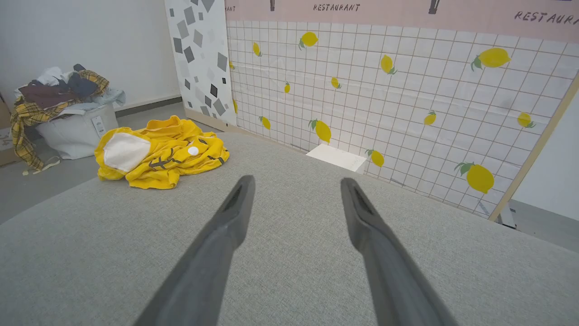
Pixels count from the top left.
Operator: Give me the direct distance from the point at [480, 256] to the point at [430, 294].
Options: 0.47 m | 0.30 m
Robot: 0.30 m
Operator: Give me the range from the camera to the point at [467, 232].
Options: 0.31 m | 0.14 m | 0.07 m | 0.03 m
Robot: 0.31 m
Operator: quick q: the point at [112, 92] under 2.5 m from the cam?
Options: No | Yes
Robot: Yes
Operator: Between the point at [461, 98] and the point at [224, 263], what's closest to the camera?
Options: the point at [461, 98] | the point at [224, 263]
Robot: the point at [224, 263]
Operator: Compared with the point at [177, 181], is the point at [430, 294] closer to the camera?
Options: No | Yes
Robot: Yes
Operator: What's the distance from my viewpoint to the point at [480, 256]?
Options: 0.39 m | 0.27 m
Robot: 0.27 m
Operator: Tell me how far it is between the point at [112, 92] and the point at [224, 263].
Options: 0.19 m | 0.76 m | 0.38 m | 1.53 m
Robot: 1.53 m
Operator: Kindly provide the distance between the point at [461, 98] and the point at [177, 181].
Options: 1.33 m | 0.80 m | 0.48 m | 2.22 m
Robot: 0.80 m
